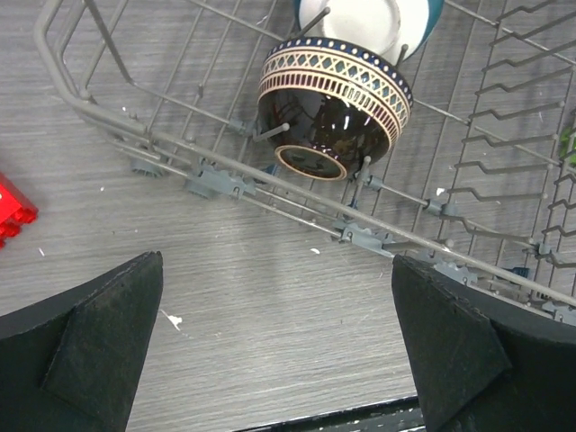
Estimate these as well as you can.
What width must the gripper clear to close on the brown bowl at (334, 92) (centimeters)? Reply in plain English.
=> About 9.8 cm.
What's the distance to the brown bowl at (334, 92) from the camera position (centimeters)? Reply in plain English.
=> Somewhere near 23.1 cm.
